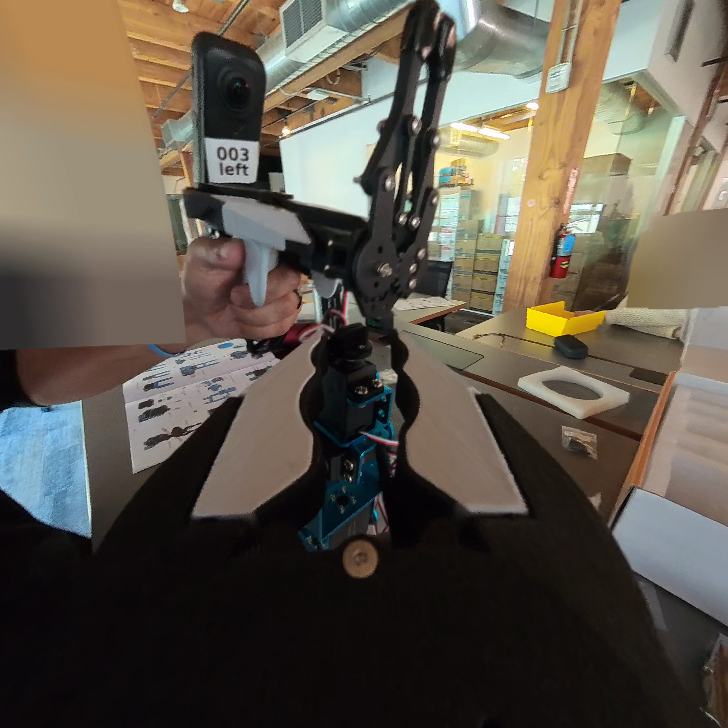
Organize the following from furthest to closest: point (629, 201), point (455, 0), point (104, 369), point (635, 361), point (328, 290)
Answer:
point (629, 201), point (455, 0), point (635, 361), point (104, 369), point (328, 290)

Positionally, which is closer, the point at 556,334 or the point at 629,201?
the point at 556,334

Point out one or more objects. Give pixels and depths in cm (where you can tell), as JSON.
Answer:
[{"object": "yellow bin", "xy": [563, 319]}, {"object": "white box", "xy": [677, 551], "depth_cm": 24.0}, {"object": "instruction sheet", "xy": [185, 390], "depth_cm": 58.1}, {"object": "white foam ring", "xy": [571, 390]}]

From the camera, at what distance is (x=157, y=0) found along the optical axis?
3.094 meters

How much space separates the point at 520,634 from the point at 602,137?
14.341 feet

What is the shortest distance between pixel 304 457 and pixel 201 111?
0.251 m

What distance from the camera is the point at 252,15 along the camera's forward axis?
336.7cm

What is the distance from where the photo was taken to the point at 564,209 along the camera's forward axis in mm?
2239

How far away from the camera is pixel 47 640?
0.197 meters

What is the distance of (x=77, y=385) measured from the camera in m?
0.289

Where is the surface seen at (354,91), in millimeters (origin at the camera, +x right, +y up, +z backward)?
(-143, 4175, -4688)

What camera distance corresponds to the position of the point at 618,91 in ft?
9.436

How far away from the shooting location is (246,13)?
334.0 cm

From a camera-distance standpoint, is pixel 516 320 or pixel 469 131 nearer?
pixel 516 320

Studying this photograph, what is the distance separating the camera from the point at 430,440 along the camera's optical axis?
0.078 meters

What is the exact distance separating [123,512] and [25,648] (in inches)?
9.70

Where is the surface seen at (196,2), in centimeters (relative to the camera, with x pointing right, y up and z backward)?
(-171.3, 369.9, -312.5)

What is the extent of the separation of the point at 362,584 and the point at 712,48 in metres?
6.938
